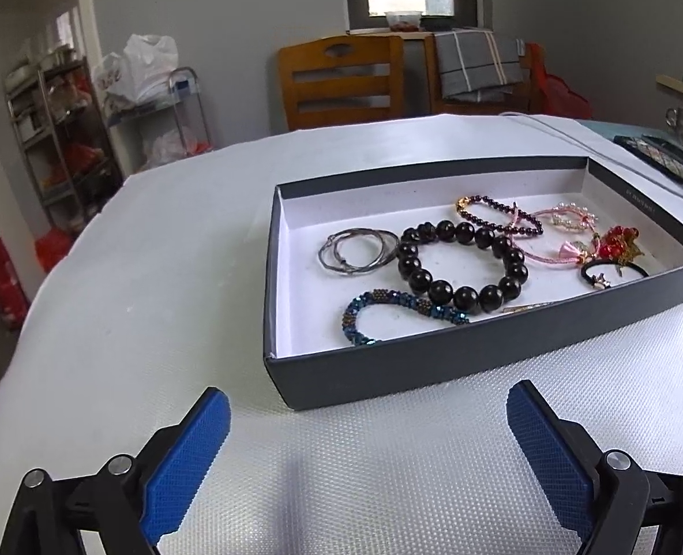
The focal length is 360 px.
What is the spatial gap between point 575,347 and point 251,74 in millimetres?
1237

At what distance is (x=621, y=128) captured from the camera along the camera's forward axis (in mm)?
494

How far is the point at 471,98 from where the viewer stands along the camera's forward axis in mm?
1007

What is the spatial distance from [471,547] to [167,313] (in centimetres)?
22.8

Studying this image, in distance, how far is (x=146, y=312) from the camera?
0.233 metres

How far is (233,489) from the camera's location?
0.429 ft

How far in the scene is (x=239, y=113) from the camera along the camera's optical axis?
1.137m

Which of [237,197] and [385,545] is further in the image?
[237,197]

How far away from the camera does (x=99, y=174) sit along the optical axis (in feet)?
6.307

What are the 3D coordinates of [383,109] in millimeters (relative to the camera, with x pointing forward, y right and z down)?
(1077, 131, -555)

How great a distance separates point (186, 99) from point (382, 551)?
1.247 m

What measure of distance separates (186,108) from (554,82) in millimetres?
1234

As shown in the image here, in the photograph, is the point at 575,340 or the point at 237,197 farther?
the point at 237,197

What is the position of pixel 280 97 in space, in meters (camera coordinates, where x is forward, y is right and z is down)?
(1.130, -0.226, -0.636)

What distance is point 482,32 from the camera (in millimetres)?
893

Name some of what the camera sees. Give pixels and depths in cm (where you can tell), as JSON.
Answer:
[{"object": "black bead bracelet", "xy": [460, 265]}, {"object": "shallow dark grey box", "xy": [428, 366], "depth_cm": 14.8}, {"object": "metal shelf rack", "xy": [53, 129]}, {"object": "blue beaded bracelet", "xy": [399, 311]}, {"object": "black hair tie", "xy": [612, 273]}, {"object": "dark purple bracelet", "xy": [497, 213]}]

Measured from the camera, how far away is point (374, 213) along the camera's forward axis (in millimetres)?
284

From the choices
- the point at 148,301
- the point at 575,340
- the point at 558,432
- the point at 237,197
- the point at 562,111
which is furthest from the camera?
the point at 562,111
